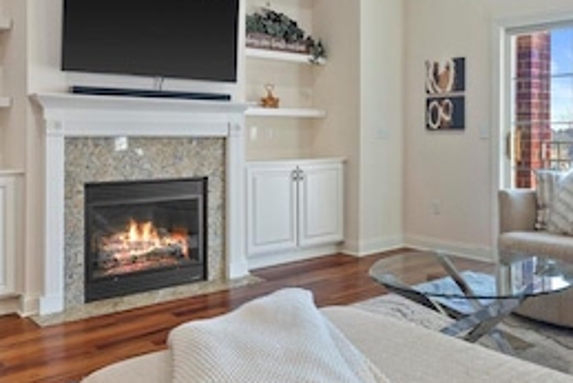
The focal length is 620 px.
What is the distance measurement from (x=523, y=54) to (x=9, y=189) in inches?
145

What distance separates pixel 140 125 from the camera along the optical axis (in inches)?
166

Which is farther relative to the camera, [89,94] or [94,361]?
[89,94]

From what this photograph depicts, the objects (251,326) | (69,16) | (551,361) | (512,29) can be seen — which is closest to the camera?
(251,326)

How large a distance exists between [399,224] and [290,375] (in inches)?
176

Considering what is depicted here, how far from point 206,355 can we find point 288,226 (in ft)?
11.9

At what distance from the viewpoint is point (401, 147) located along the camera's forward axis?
18.3 ft

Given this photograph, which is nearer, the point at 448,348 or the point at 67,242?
the point at 448,348

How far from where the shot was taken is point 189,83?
14.7ft

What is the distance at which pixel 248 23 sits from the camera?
16.6ft

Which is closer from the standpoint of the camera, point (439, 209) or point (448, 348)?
point (448, 348)

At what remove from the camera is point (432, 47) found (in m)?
5.24

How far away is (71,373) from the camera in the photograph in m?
3.05

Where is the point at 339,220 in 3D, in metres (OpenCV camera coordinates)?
(0.50, 0.23, 5.38)

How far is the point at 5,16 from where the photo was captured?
4.15m

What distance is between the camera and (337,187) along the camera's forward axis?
17.5ft

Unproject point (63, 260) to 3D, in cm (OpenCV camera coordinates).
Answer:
(-125, 38, 400)

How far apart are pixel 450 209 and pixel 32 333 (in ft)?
10.4

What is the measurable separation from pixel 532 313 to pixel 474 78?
2.31 metres

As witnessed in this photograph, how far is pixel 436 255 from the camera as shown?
315 centimetres

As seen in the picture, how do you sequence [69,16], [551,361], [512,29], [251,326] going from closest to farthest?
[251,326]
[551,361]
[69,16]
[512,29]

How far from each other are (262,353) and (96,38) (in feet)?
9.98

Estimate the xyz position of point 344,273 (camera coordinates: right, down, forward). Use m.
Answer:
(0.47, 0.60, 4.69)
